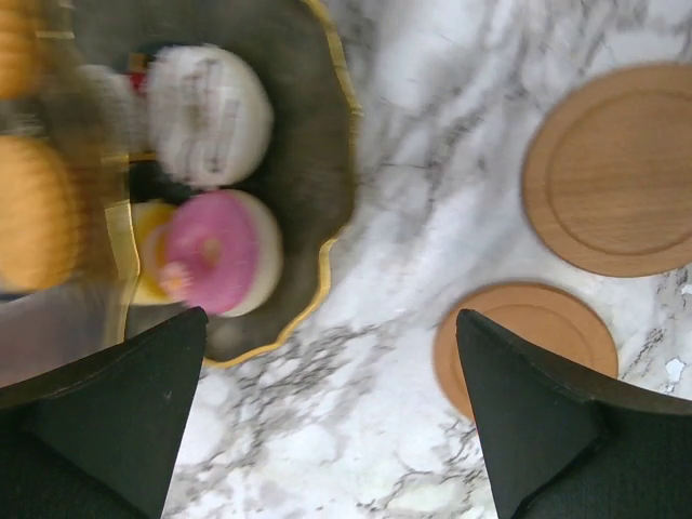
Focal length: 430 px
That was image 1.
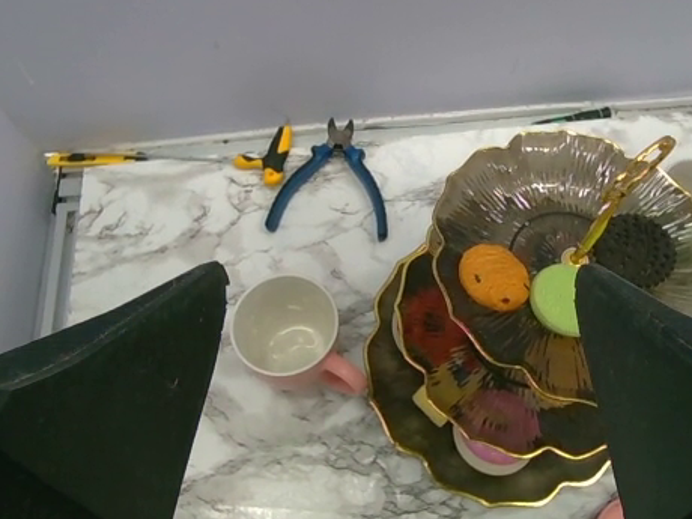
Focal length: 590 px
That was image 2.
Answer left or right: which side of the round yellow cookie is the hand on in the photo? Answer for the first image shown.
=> right
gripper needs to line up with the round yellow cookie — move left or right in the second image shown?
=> right
